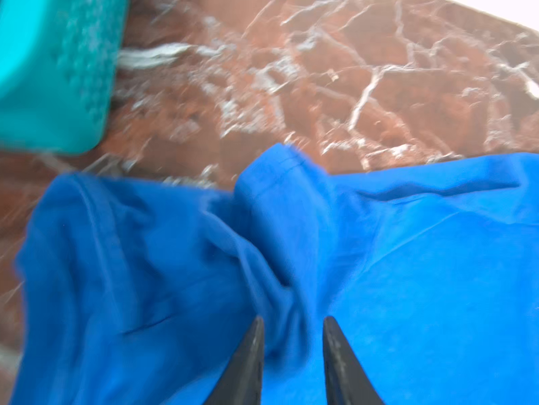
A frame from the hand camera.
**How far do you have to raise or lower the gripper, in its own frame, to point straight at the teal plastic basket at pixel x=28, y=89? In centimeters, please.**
8.4 centimeters up

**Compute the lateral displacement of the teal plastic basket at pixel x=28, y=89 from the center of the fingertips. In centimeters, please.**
11.3 centimeters left

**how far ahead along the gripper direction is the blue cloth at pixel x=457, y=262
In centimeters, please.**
9.8 centimeters

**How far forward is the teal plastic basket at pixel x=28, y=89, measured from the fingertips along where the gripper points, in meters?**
0.048 meters

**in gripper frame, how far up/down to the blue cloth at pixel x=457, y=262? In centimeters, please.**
5.1 centimeters down

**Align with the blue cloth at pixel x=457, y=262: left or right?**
right

